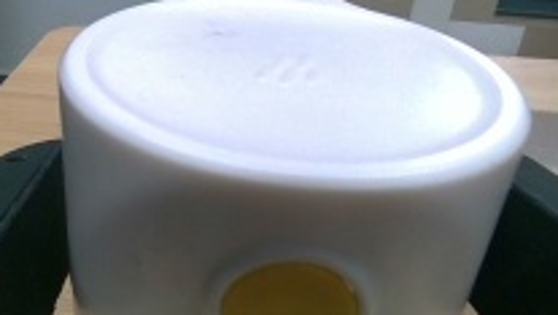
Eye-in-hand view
**Question:** Roughly how far is the round white plastic container seen at [287, 224] from the spot at pixel [524, 305] in the actual scene, in cm? Return JSON.
**Answer:** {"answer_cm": 4.5}

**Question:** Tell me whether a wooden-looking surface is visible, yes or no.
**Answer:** Yes, a light wooden-looking surface is visible.

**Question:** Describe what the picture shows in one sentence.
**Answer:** A close-up of a rounded, smooth white object with a yellowish round patch on its side, with dark gripper parts on either side and a light wooden surface behind it.

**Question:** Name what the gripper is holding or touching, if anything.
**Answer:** Possibly the rounded white object between its jaws; contact isn't clear.

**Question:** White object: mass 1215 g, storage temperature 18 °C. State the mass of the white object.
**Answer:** 1215 g

